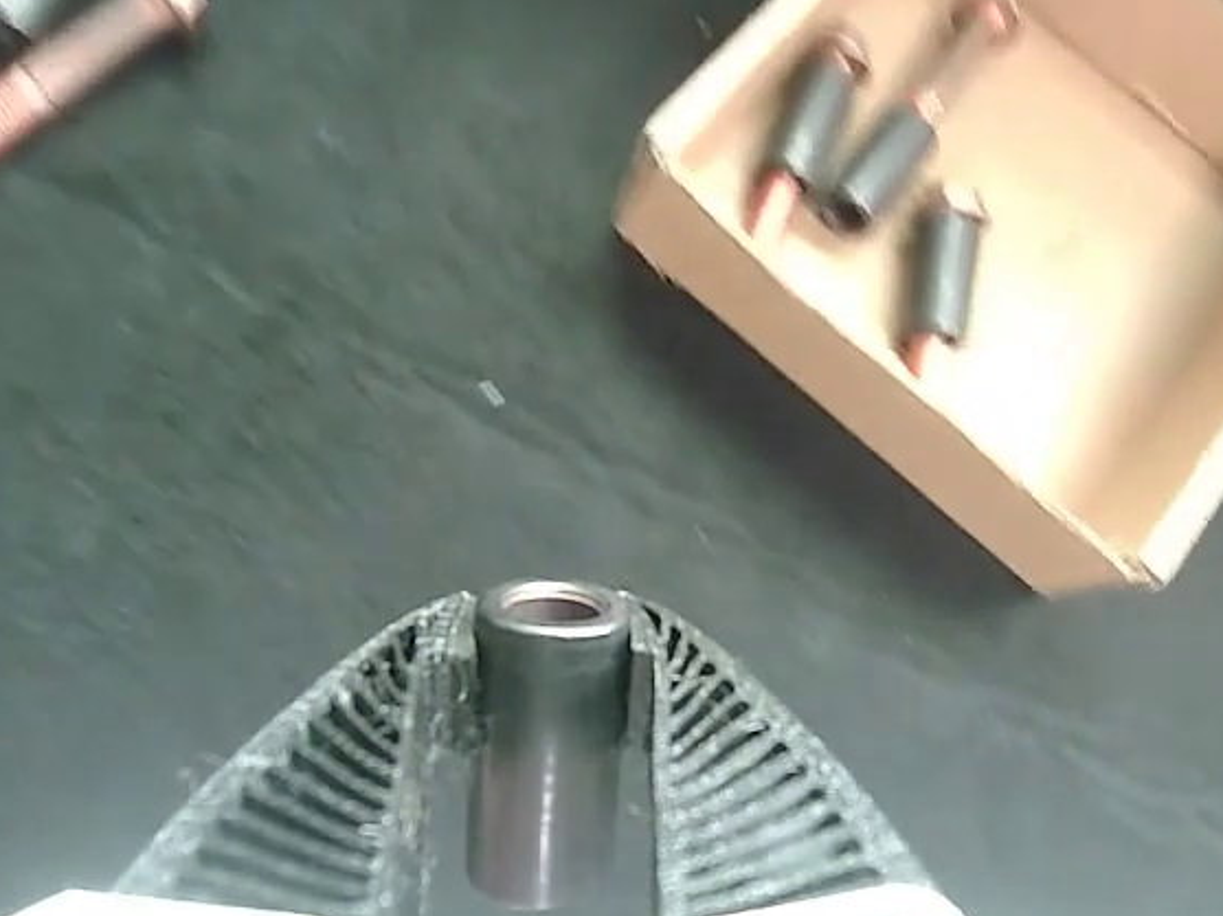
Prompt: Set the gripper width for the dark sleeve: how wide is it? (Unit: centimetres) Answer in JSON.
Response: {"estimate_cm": 1.7}

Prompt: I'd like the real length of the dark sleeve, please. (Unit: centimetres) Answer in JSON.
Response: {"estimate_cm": 4.0}

